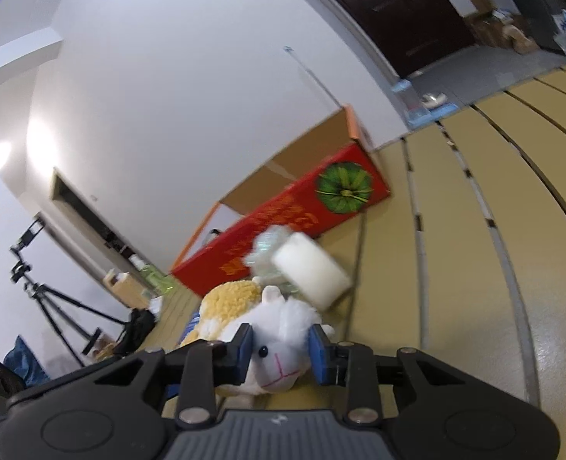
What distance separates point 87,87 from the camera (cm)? 172.6
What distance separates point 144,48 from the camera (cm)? 143.2
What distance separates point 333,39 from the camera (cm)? 117.6
